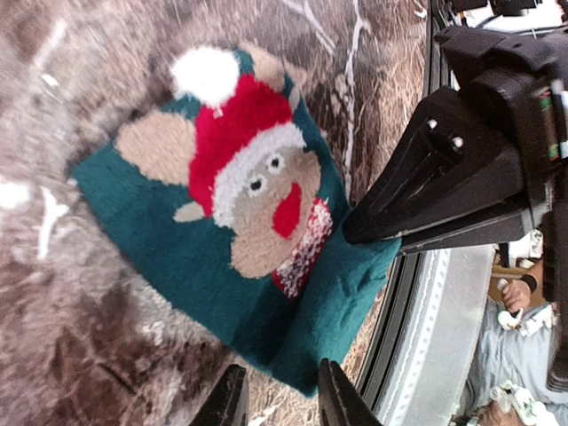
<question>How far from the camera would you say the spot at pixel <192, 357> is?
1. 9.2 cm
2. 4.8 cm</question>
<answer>1.</answer>
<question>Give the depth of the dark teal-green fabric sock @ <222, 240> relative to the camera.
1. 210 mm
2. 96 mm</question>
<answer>2.</answer>
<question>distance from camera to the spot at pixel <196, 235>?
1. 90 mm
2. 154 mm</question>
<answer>1.</answer>
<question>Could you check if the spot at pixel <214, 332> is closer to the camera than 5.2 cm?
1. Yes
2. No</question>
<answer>2.</answer>
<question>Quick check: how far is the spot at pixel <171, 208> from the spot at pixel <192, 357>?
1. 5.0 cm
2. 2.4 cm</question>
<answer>1.</answer>
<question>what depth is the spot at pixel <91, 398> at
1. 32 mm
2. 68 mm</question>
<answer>2.</answer>
